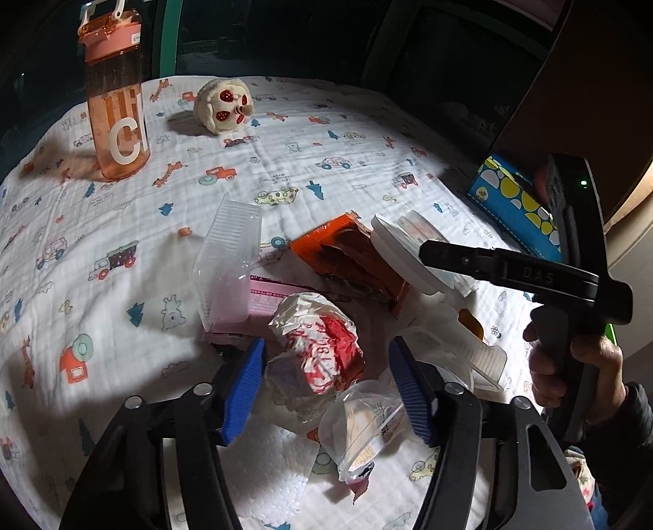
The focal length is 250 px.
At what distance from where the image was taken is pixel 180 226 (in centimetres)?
20.2

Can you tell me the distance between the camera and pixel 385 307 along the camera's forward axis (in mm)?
207

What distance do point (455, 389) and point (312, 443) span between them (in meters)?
0.085

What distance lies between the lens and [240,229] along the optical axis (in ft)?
0.482

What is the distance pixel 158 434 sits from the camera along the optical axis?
0.176ft

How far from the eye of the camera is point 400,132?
0.470 meters

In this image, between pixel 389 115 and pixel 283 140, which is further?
pixel 389 115

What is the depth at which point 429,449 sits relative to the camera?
14.6 cm

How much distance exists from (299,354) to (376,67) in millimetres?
861

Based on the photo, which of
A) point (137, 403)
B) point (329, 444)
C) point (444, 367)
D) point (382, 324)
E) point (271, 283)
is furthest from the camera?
point (382, 324)

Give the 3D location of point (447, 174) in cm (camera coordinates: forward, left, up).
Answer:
(40.7, -23.1, 19.4)

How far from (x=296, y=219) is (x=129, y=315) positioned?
17.4 centimetres

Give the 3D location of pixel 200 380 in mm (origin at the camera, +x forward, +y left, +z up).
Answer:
(141, 83, -68)

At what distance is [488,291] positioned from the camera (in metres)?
0.258

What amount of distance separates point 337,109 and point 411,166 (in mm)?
230

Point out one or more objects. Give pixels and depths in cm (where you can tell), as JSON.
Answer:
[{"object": "clear plastic cup", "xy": [229, 261]}, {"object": "pink bottle", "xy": [116, 102]}, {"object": "orange packet", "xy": [346, 257], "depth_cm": 19.6}, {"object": "crumpled red-and-white wrapper", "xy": [323, 346], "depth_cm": 11.2}]

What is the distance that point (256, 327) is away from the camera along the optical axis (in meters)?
0.152

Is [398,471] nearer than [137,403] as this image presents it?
No
